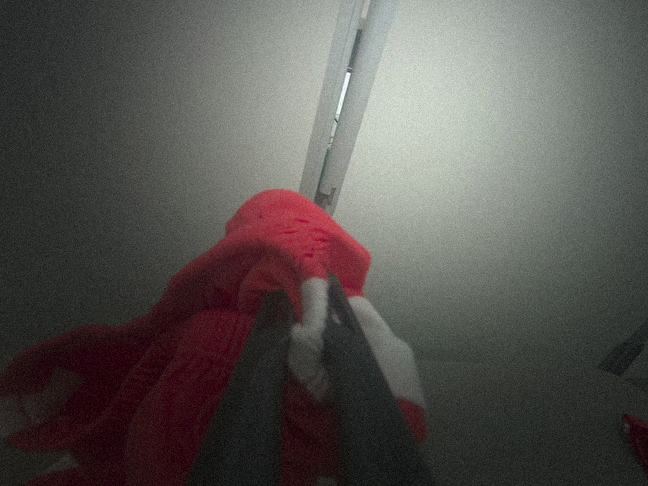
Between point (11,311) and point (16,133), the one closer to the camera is point (16,133).
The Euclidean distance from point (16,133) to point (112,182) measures 14 cm.
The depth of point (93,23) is 41 cm.
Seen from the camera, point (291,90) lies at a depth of 49 cm.
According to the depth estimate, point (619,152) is 64 cm from the camera.
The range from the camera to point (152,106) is 47 cm.
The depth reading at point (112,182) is 51 cm.
